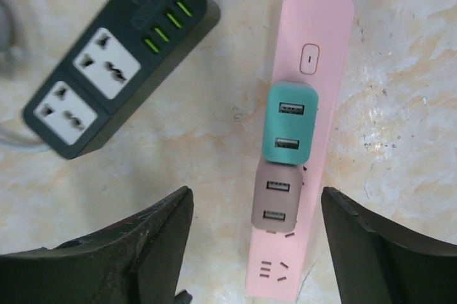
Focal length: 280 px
**Question:** Please work out how wide the plug @ (293, 97) is. Measure in mm.
**Answer:** 25

**Question:** which one is more distant the black power strip or the plug @ (293, 97)
**Answer:** black power strip

**Question:** The length of the plug @ (293, 97) is what, in mm?
**Answer:** 41

